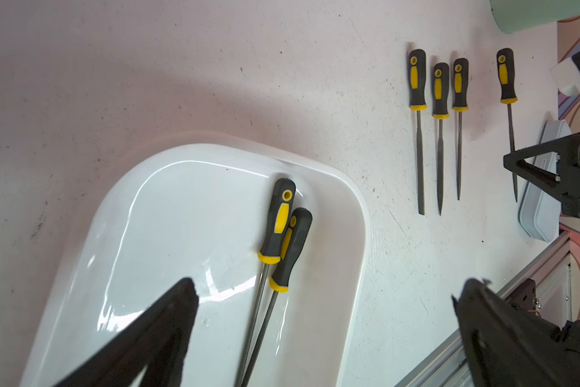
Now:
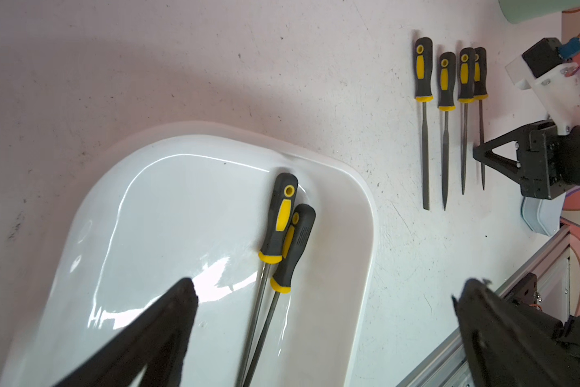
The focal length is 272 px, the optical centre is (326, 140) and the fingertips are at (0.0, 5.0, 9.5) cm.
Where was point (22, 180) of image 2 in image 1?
[44, 184]
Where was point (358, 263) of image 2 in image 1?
[351, 264]
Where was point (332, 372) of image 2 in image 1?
[327, 368]
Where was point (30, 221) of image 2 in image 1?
[51, 221]
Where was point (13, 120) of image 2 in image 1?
[38, 129]
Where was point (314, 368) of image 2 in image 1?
[311, 365]
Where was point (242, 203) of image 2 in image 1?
[243, 206]
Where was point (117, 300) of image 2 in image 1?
[126, 295]
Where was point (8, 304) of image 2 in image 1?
[32, 296]
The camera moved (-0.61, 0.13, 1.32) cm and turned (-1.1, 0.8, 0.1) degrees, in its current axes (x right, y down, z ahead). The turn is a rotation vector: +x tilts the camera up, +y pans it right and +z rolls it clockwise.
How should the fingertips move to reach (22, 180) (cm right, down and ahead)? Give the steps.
In image 1: (44, 184)
Lens distortion: small
With the camera's turn undone = (44, 184) rotated by (1.1, -0.8, -0.1) degrees = (37, 180)
Shift in x = 37 - 22 = 15 px
Pixels from centre = 37 - 326 = -289 px
Depth = (focal length * move right - pixels from centre * move ahead) / shift = (272 * (-0.61) - (-289) * 1.32) / 15 = (-165.92 - (-381.48)) / 15 = 215.56 / 15 = 14.4 cm
Right of the camera ~ -16.2 cm
Down from the camera ~ 2.0 cm
Offset = (right, down, depth) - fingertips = (-16.2, 2.0, 14.4) - (0.0, 5.0, 9.5) = (-16.2, -3.0, 4.9) cm
Between the fingers? no
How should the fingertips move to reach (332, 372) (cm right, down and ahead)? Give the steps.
In image 1: (327, 368)
Lens distortion: small
With the camera's turn undone = (327, 368) rotated by (1.1, -0.8, -0.1) degrees = (324, 359)
Shift in y = 359 - 372 = -13 px
Pixels from centre = 359 - 140 = 219 px
Depth = (focal length * move down - pixels from centre * move ahead) / shift = (272 * 0.13 - 219 * 1.32) / (-13) = (35.36 - 289.08) / (-13) = -253.72 / (-13) = 19.5 cm
Right of the camera ~ 0.4 cm
Down from the camera ~ 15.6 cm
Offset = (right, down, depth) - fingertips = (0.4, 15.6, 19.5) - (0.0, 5.0, 9.5) = (0.4, 10.6, 10.0) cm
Between the fingers? no
